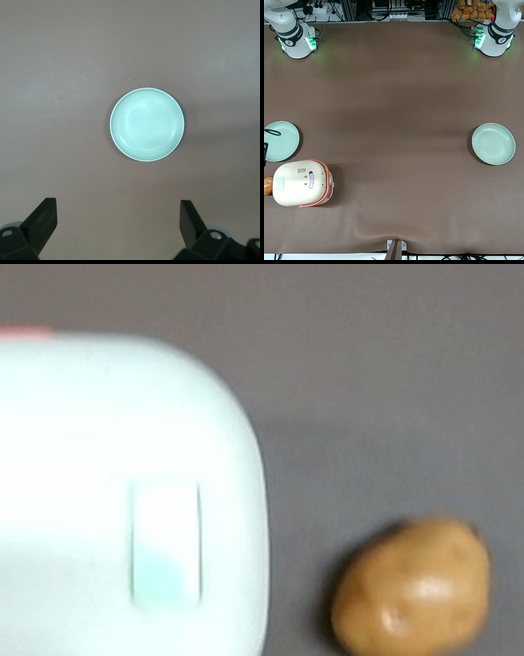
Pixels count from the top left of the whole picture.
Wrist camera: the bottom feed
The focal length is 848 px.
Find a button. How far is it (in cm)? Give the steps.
Position in the image: (165, 547)
Opposite edges: (165, 479), (165, 608)
Size in pixels = 608 - 479 = 129 px
Physical size: about 4.7 cm
Distance from the camera = focal length * physical size / size in pixels = 848 * 4.7 / 129 = 30.9 cm
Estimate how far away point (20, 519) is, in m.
0.310
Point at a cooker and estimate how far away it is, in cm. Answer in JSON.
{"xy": [18, 547], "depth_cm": 30.9}
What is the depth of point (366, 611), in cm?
43.9
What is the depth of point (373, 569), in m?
0.448
